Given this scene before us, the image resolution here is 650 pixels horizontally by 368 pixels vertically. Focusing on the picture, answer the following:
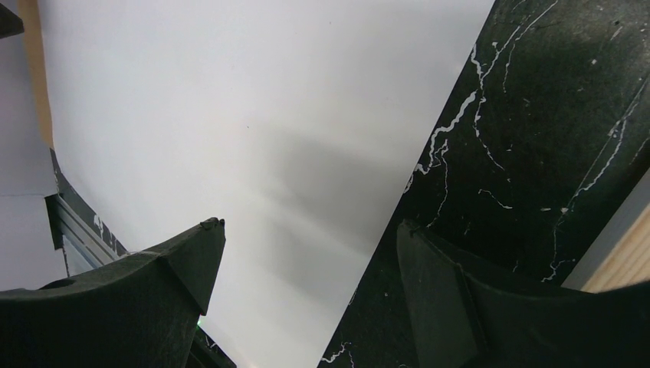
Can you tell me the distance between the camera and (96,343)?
0.07 meters

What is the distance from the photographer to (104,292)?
6.8 cm

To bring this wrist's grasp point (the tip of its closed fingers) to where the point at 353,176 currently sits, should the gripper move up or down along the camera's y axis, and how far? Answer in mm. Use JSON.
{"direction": "up", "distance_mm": 23}

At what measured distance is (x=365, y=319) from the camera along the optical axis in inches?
7.15

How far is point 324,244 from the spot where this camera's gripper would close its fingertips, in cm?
3.9

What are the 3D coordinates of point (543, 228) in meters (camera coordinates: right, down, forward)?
(0.079, 0.015, 0.120)

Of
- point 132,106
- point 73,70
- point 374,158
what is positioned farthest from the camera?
point 73,70

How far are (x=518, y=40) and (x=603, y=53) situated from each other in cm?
2.4

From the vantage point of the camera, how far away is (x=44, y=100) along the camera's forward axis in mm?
378

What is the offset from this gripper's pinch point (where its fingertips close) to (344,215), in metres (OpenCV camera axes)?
(0.018, -0.003, 0.022)

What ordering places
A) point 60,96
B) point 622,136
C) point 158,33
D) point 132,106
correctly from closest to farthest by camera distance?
point 622,136 → point 158,33 → point 132,106 → point 60,96

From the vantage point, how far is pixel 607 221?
0.11 meters

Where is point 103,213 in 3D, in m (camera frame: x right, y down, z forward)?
(-0.247, 0.029, 0.367)

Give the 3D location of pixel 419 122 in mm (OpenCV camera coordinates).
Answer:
(39, -27, 136)

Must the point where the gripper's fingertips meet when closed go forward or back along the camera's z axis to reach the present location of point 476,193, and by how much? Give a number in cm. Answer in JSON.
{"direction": "back", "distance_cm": 1.9}

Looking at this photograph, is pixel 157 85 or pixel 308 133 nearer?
pixel 308 133

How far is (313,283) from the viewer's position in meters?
0.20

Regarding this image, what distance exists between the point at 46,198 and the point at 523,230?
1.877 feet

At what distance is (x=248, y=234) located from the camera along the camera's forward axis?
22.2cm

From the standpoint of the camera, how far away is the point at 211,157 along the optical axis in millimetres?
224

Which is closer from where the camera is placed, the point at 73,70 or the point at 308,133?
the point at 308,133

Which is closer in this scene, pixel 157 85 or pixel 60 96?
pixel 157 85

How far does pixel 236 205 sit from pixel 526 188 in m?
0.17

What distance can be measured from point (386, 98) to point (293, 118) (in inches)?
2.13

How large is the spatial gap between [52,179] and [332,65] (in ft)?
1.58

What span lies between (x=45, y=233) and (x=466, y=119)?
585mm

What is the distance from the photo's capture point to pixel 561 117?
108mm
